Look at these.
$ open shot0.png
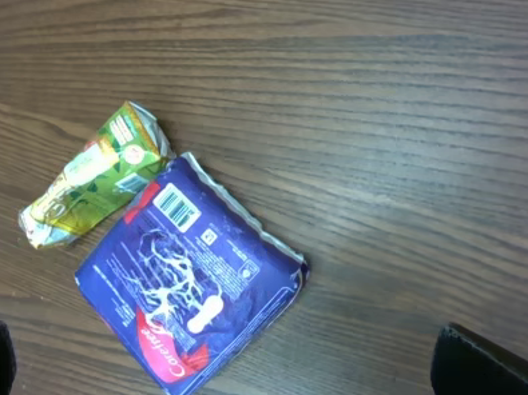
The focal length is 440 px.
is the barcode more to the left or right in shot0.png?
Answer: left
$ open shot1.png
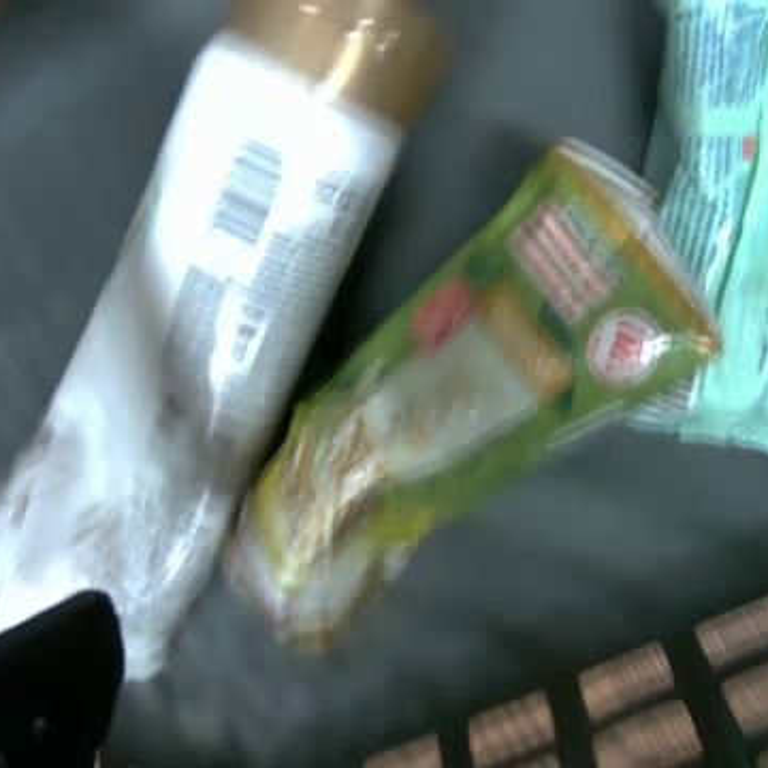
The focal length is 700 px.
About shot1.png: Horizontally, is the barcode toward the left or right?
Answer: left
